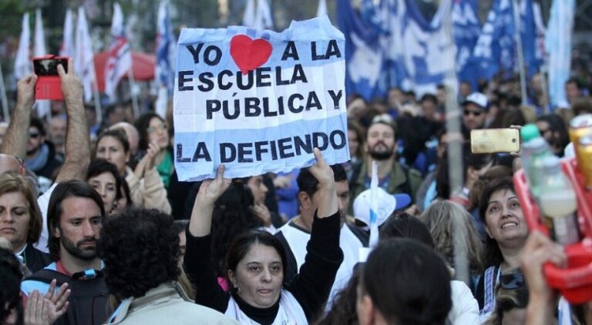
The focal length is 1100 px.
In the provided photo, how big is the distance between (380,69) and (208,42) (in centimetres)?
1282

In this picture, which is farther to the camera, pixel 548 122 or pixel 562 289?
pixel 548 122

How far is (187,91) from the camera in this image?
5.32 m

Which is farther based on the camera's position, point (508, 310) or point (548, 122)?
point (548, 122)

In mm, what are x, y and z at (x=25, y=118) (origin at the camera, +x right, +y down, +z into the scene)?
(-1734, -279, 7047)

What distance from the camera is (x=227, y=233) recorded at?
6.88 m

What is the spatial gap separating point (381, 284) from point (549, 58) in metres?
12.8

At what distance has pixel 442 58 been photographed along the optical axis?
58.0 feet

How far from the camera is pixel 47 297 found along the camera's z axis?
483 cm

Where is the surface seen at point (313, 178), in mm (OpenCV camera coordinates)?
(109, 100, 6926)

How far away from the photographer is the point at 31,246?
6.11 metres

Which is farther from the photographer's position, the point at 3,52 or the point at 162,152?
the point at 3,52

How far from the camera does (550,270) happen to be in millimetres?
3250

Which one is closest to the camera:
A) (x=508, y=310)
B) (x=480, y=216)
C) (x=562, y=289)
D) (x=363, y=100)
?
(x=562, y=289)

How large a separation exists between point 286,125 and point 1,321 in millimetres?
1992

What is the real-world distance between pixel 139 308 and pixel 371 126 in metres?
6.43

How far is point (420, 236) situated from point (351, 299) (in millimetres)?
1508

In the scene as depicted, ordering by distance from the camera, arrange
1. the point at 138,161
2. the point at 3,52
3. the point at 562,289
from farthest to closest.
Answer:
1. the point at 3,52
2. the point at 138,161
3. the point at 562,289

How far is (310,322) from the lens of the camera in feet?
17.3

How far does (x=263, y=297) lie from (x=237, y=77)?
1.09 m

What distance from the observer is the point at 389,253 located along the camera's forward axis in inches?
135

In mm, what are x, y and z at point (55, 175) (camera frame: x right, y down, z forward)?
(-1763, 93, 8062)

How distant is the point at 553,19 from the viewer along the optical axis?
15.6m
